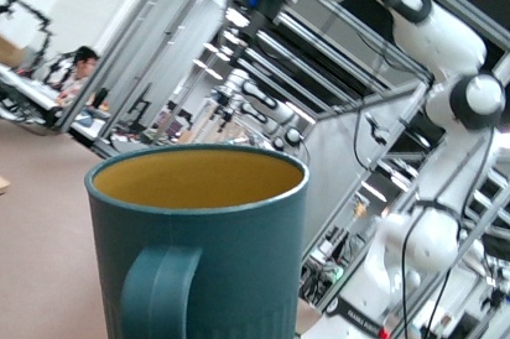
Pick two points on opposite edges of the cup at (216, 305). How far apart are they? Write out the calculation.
Real size ~ 6.7 cm
Endpoints: (107, 322), (298, 294)
Apparent size = sqrt((298 - 107)**2 + (322 - 294)**2) = 193 px
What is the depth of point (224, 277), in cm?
14.1
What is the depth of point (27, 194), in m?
0.85
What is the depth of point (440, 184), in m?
0.98
